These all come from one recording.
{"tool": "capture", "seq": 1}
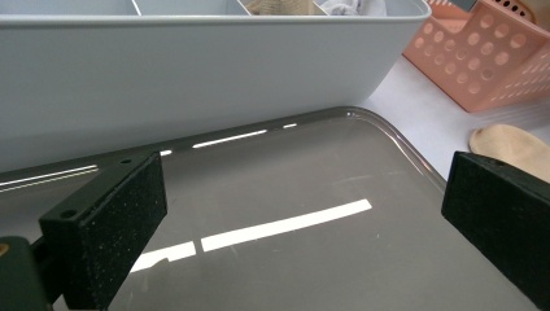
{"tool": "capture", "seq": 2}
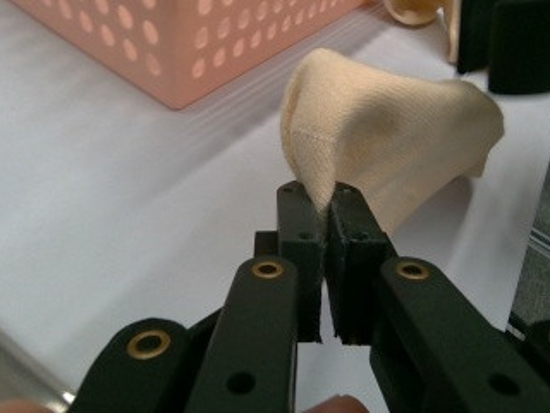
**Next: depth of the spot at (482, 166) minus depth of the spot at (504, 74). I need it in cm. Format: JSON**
{"result_cm": 11.2}

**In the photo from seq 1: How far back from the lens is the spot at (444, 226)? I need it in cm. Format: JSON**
{"result_cm": 16.9}

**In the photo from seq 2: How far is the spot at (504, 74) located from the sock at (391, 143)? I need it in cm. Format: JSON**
{"result_cm": 3.8}

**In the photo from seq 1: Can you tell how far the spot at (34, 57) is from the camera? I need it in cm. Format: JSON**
{"result_cm": 9.1}

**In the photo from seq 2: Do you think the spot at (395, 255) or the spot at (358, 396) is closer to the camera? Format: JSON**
{"result": "spot at (395, 255)"}

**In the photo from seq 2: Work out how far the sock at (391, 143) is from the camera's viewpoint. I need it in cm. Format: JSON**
{"result_cm": 11.7}

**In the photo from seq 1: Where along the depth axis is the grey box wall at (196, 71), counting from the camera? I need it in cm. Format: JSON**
{"result_cm": 12.6}

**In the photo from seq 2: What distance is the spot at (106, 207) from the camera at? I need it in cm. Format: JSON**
{"result_cm": 14.4}

